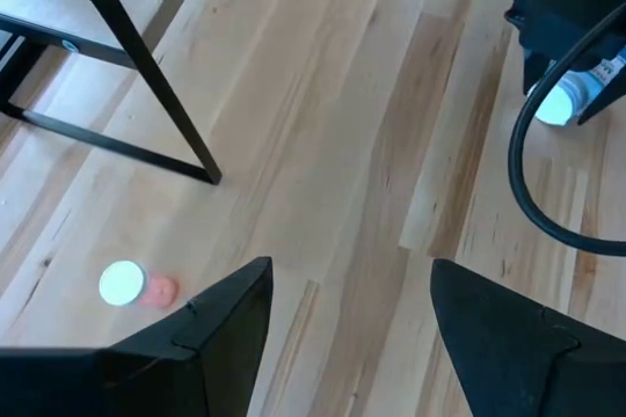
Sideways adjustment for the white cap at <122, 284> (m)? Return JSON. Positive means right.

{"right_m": -0.130}

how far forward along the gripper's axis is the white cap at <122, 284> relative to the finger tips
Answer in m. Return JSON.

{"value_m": 0.095}

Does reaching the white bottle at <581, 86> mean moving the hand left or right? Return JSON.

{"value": "right"}

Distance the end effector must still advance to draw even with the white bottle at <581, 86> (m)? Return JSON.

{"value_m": 0.187}

